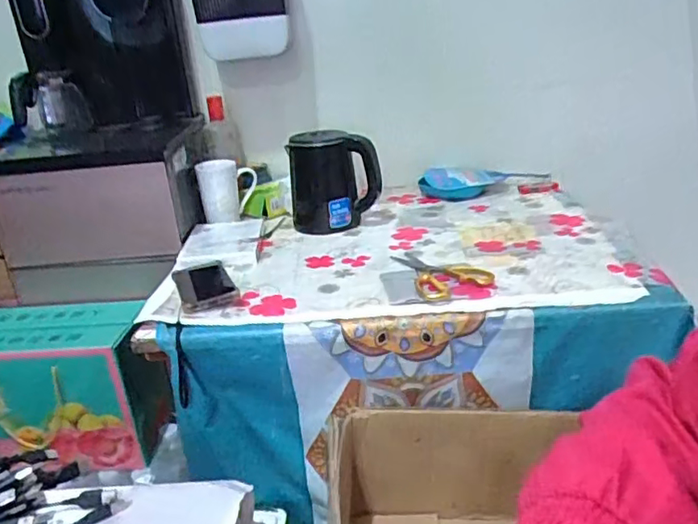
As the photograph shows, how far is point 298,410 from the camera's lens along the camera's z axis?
83.4 cm

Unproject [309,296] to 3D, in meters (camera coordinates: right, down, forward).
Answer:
(-0.057, 0.049, 0.845)

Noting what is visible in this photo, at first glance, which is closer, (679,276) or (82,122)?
(82,122)

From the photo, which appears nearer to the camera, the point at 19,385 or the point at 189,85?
the point at 19,385

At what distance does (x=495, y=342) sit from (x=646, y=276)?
24.0cm

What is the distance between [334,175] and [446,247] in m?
0.26

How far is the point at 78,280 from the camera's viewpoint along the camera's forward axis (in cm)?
104.9

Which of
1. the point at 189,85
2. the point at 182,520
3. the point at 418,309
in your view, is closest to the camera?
the point at 182,520

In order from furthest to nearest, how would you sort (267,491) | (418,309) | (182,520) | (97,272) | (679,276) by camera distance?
(679,276) > (97,272) > (267,491) > (418,309) > (182,520)

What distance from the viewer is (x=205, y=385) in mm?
805

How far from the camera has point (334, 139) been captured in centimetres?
100.6

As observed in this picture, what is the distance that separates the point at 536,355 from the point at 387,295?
21.1 centimetres

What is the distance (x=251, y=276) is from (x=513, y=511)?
0.51m

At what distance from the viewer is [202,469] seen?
843mm

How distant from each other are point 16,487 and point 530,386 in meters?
0.60

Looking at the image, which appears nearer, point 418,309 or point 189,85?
point 418,309

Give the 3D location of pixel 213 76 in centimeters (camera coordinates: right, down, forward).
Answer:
(-27.5, -37.4, 120.5)

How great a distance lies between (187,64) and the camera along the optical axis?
3.845 ft

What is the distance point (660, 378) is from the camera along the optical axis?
1.232 feet

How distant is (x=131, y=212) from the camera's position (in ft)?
3.27

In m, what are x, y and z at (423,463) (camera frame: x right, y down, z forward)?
(0.103, 0.278, 0.821)

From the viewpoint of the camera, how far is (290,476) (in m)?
0.87

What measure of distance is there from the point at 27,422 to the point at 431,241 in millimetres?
719
